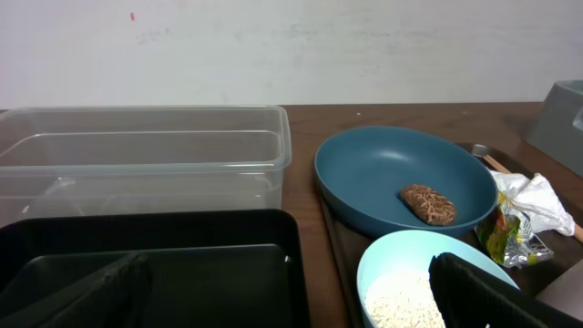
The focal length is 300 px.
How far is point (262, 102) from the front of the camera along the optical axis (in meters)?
0.60

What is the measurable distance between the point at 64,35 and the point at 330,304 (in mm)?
597

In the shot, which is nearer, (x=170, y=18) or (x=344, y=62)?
(x=170, y=18)

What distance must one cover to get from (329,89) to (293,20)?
14.8 centimetres

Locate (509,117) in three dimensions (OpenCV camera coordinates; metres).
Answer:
(0.435, -0.096, 0.590)

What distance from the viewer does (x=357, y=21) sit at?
0.54 meters

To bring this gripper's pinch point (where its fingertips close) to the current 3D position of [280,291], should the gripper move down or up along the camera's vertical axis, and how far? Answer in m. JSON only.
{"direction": "down", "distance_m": 0.076}

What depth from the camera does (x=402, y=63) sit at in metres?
0.59

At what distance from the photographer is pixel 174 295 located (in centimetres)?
25.0

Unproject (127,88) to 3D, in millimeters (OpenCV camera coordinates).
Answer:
(-317, -144, 558)

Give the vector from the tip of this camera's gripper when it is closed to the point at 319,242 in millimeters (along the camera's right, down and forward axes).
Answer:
(27, 47, 211)

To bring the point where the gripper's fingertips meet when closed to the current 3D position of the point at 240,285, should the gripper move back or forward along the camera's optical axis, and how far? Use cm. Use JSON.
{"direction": "forward", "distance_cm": 16.5}

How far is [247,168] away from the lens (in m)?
0.26

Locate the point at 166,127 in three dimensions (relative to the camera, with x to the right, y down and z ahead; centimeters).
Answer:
(-16.1, -4.7, 37.2)

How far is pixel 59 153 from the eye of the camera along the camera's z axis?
1.229ft

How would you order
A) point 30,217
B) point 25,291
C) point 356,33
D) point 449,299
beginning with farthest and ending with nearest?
point 356,33 > point 30,217 > point 25,291 > point 449,299

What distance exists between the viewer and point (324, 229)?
0.32m

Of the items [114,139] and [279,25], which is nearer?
[114,139]

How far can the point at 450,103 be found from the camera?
0.64 metres

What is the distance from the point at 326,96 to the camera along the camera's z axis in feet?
1.99

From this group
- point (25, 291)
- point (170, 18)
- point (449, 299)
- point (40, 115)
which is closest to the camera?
point (449, 299)

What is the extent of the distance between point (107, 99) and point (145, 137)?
0.893 ft

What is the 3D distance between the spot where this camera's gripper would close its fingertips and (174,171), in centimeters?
18.6

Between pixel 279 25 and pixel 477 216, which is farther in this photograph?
pixel 279 25

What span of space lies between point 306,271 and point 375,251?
71 millimetres

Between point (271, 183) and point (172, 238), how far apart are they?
0.11 metres

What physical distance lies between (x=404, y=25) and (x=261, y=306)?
0.54m
